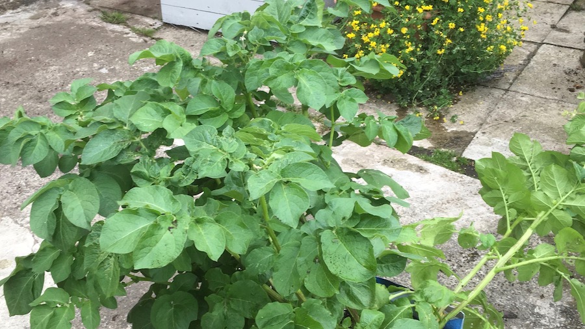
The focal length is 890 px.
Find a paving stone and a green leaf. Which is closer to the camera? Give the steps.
Paving stone: at (521, 121), depth ≈ 279.3 cm
Green leaf: at (152, 199), depth ≈ 108.8 cm
Compare the depths: 108.8 < 279.3
Closer: green leaf
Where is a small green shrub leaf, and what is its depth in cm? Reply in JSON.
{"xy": [348, 255], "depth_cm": 111.3}
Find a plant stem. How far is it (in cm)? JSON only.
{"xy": [496, 268], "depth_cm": 143.4}
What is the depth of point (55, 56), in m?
3.448
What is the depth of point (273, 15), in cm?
142.3
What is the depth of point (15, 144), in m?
1.234
